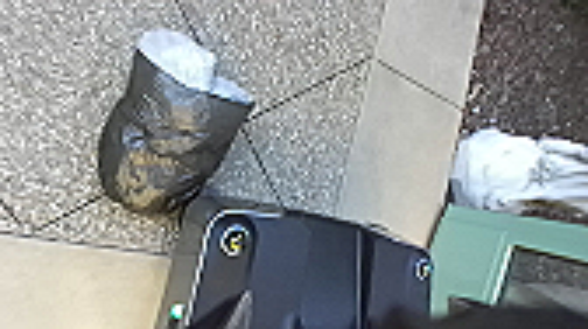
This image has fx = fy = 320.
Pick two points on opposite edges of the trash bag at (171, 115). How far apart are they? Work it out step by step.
Actual size ≈ 37.8 cm
Edges: (123, 201), (208, 52)
Size in pixels = √((208 − 123)² + (201 − 52)²) = 172 px
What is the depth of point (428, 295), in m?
0.871
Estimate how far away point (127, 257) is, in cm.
79.9
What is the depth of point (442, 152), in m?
1.396
